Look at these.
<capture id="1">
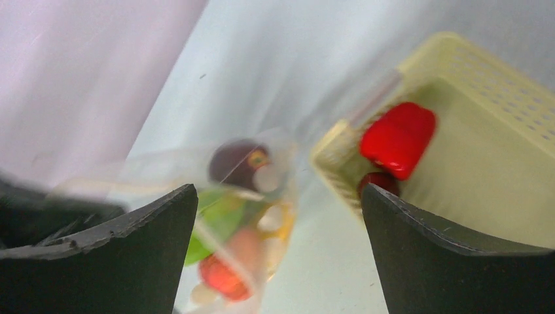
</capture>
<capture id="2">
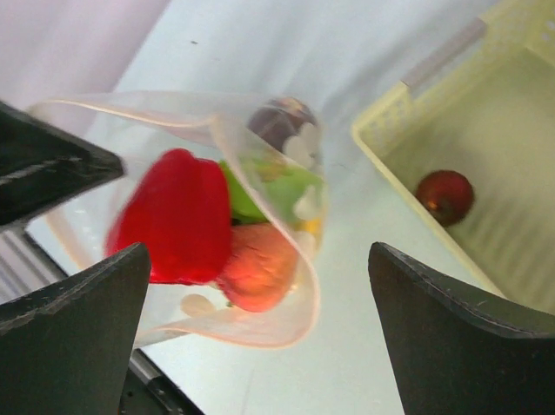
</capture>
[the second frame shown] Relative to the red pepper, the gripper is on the right.
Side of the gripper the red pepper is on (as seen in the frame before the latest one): right
